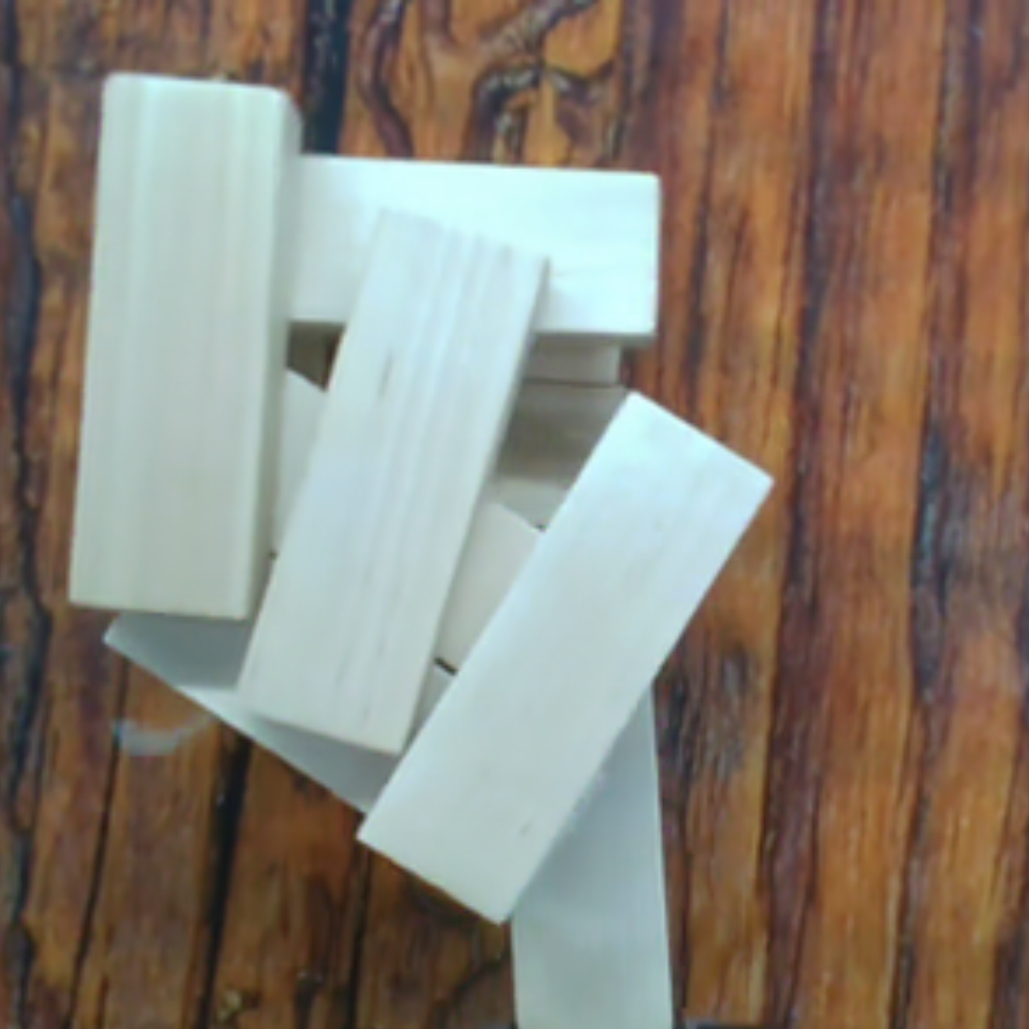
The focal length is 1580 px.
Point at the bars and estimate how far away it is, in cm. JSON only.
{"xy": [383, 456], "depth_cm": 22.7}
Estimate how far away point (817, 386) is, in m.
0.32
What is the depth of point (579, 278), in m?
0.23
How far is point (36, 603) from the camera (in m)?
0.31
